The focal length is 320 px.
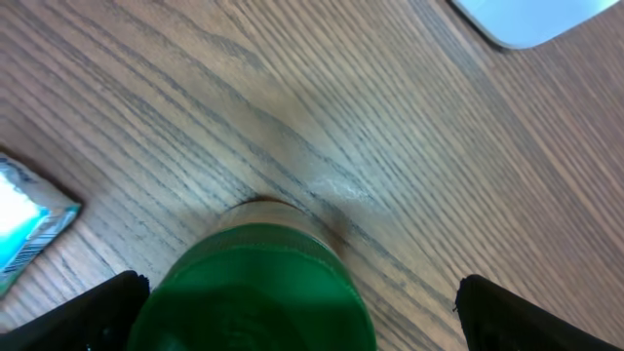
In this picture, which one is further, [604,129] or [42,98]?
[604,129]

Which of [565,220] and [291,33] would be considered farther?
[565,220]

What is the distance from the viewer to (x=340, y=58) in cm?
16.5

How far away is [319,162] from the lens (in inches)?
6.53

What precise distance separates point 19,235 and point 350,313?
0.451 feet

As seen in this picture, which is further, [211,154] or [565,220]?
[565,220]

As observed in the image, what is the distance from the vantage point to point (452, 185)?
175 millimetres

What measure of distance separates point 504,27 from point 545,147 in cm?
7.2

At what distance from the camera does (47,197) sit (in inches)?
5.38

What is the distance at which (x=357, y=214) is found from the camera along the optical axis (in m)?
0.169

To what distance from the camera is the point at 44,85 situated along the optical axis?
150 mm

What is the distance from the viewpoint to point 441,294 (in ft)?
0.578

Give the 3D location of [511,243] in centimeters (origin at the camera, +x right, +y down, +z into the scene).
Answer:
(11.6, 4.0, 18.0)

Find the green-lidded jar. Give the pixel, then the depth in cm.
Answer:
(255, 292), 7.3 cm

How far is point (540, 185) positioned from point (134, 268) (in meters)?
0.226

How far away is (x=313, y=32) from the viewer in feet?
0.535

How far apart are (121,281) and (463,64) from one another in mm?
184

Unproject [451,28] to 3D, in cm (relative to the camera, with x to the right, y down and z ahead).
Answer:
(7.8, -7.9, 17.1)
